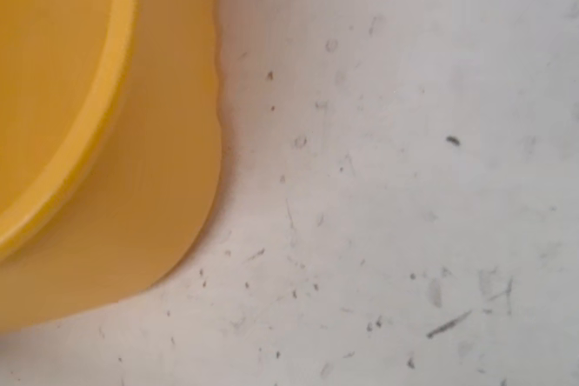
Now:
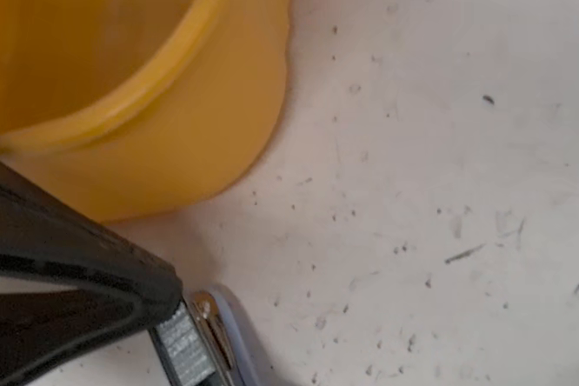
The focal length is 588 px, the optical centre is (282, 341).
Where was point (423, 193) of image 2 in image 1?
[392, 256]
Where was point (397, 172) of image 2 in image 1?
[360, 234]
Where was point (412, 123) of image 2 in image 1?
[370, 175]
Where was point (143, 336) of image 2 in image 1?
moved
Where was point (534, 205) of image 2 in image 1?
[521, 260]
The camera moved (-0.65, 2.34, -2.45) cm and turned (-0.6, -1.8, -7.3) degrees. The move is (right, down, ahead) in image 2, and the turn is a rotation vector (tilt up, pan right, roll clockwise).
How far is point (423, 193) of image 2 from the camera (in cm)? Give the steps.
In image 1: (392, 256)
Lens distortion: small, but non-square pixels can throw off triangulation
Depth ≈ 17.6 cm
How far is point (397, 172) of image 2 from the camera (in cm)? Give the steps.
In image 1: (360, 234)
Lens distortion: small, but non-square pixels can throw off triangulation
Depth ≈ 18.0 cm
